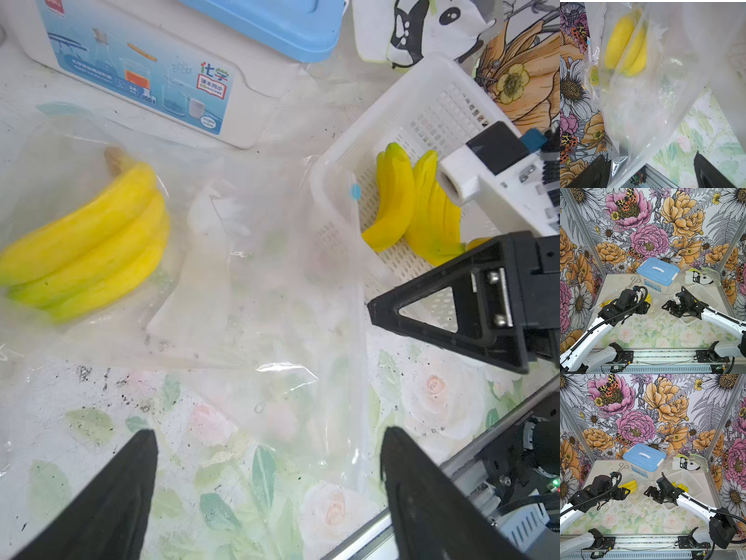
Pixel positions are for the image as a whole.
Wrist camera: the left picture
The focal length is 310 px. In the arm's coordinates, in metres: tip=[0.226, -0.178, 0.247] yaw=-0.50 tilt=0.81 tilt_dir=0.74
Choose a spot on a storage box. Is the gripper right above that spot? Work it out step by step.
Storage box: at (261, 97)
Spot straight below the gripper: (195, 394)
Gap right in the picture ≈ 0.040 m
Gap up in the picture ≈ 0.276 m
Picture right, in the arm's axes = (cos(yaw), sin(yaw)) = (cos(-0.50), sin(-0.50)) = (0.878, -0.479)
Picture up, in the arm's axes = (-sin(yaw), cos(yaw)) = (0.479, 0.878)
Move = gap right · picture right + gap up · picture up = 0.040 · (0.878, -0.479) + 0.276 · (0.479, 0.878) = (0.167, 0.223) m
New position = tip + move = (0.226, -0.178) + (0.167, 0.223) = (0.393, 0.045) m
Length of the move = √(0.167² + 0.223²) = 0.279 m
Lined up (within 0.02 m)? 0.279 ≥ 0.02, so no
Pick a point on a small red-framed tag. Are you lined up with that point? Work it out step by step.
Small red-framed tag: at (211, 89)
Spot straight below the gripper: (195, 394)
Gap right in the picture ≈ -0.009 m, ignoring height (the point only appears right of the landing spot because of the viewpoint)
Gap up in the picture ≈ 0.283 m
Picture right, in the arm's axes = (cos(yaw), sin(yaw)) = (cos(-0.50), sin(-0.50)) = (0.878, -0.479)
Picture up, in the arm's axes = (-sin(yaw), cos(yaw)) = (0.479, 0.878)
Move = gap right · picture right + gap up · picture up = -0.009 · (0.878, -0.479) + 0.283 · (0.479, 0.878) = (0.128, 0.253) m
New position = tip + move = (0.226, -0.178) + (0.128, 0.253) = (0.354, 0.075) m
Length of the move = √(0.128² + 0.253²) = 0.284 m
Lined up (within 0.02 m)? 0.284 ≥ 0.02, so no
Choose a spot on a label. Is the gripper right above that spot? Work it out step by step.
Label: at (135, 73)
Spot straight below the gripper: (195, 394)
Gap right in the picture ≈ -0.086 m
Gap up in the picture ≈ 0.301 m
Picture right, in the arm's axes = (cos(yaw), sin(yaw)) = (cos(-0.50), sin(-0.50)) = (0.878, -0.479)
Picture up, in the arm's axes = (-sin(yaw), cos(yaw)) = (0.479, 0.878)
Move = gap right · picture right + gap up · picture up = -0.086 · (0.878, -0.479) + 0.301 · (0.479, 0.878) = (0.069, 0.305) m
New position = tip + move = (0.226, -0.178) + (0.069, 0.305) = (0.295, 0.127) m
Length of the move = √(0.069² + 0.305²) = 0.313 m
Lined up (within 0.02 m)? 0.313 ≥ 0.02, so no
